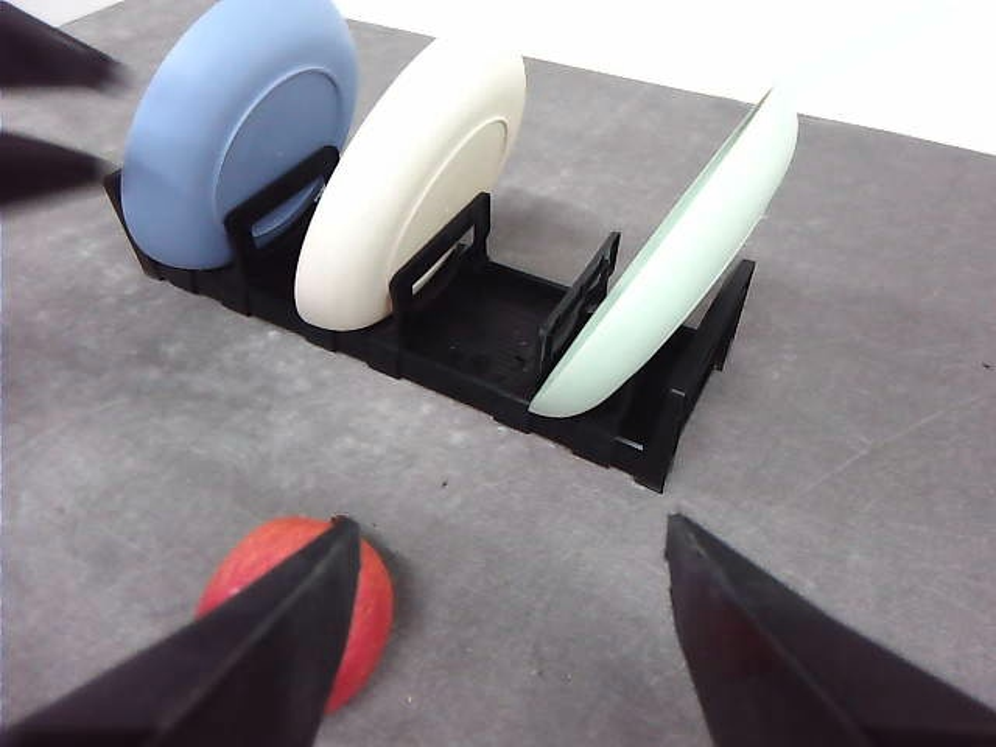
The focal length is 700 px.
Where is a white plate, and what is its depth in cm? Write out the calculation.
Location: (430, 148)
Edge pixels: (311, 322), (499, 51)
Size in pixels = √((499 - 311)² + (322 - 51)²) = 330 px
Real size ≈ 17.1 cm
Depth = focal length · real size / size in pixels = 700 · 17.1 / 330 = 36.3 cm
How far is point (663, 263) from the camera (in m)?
0.27
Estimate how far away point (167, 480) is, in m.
0.39
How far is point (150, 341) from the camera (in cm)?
46.4
